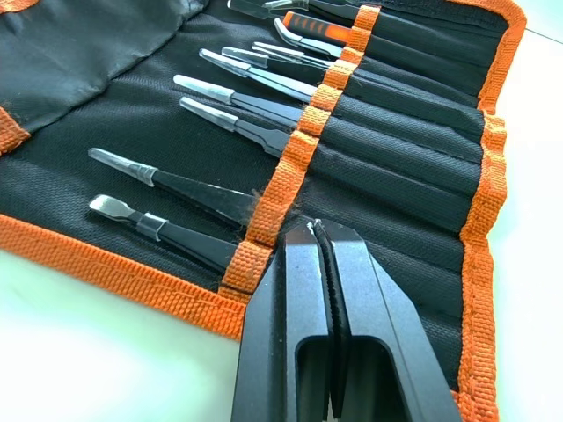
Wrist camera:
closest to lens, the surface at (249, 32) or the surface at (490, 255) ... surface at (490, 255)
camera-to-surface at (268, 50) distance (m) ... 0.158
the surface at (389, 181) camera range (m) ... 0.120
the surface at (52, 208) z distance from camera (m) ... 0.105
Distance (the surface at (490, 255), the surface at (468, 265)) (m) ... 0.010
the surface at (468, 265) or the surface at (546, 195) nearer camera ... surface at (468, 265)
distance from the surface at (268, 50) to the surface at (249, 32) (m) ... 0.018
